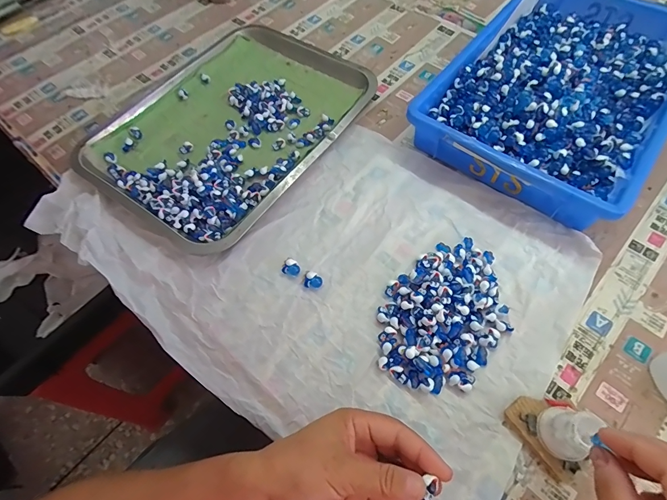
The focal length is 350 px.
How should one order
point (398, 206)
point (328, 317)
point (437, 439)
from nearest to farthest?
point (437, 439)
point (328, 317)
point (398, 206)

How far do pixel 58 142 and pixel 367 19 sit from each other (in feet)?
1.67

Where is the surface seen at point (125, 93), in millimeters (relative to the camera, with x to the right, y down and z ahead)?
(-320, -241, 548)

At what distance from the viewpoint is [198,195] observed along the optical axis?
1.350ft

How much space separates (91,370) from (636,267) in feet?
4.13

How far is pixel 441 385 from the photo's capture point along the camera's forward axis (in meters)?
0.32

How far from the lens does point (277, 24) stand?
0.59m

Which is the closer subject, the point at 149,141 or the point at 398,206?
the point at 398,206

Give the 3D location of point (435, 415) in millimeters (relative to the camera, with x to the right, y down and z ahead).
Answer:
(90, 146, 309)

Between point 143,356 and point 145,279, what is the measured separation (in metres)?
0.82

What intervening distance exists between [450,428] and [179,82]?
552 mm

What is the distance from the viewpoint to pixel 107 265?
390 mm

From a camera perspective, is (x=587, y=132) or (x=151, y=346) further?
(x=151, y=346)

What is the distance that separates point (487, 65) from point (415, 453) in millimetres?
453

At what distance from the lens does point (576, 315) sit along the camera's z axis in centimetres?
34.0

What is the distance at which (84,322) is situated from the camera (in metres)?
0.57

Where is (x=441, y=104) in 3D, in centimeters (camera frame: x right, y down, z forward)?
(13.2, -17.7, 43.1)

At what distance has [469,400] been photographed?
31.3cm

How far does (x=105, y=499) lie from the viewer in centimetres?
27.7

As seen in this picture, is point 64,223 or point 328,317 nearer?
point 328,317

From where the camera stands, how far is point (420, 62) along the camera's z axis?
0.53 m

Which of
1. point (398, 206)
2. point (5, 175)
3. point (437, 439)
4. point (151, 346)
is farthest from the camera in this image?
point (151, 346)
